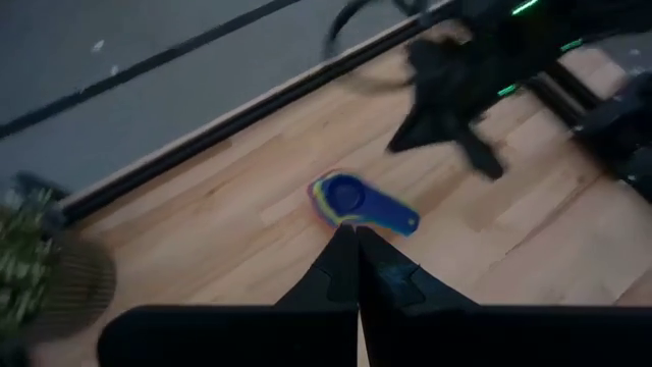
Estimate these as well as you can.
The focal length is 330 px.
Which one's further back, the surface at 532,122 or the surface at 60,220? The surface at 532,122, by depth.
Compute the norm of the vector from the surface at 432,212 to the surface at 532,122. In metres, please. Estimated: 0.253 m.
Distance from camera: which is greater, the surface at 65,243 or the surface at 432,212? The more distant is the surface at 432,212.
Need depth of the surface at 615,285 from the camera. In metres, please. It's 0.474 m away.
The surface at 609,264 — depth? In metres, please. I'd say 0.485 m.
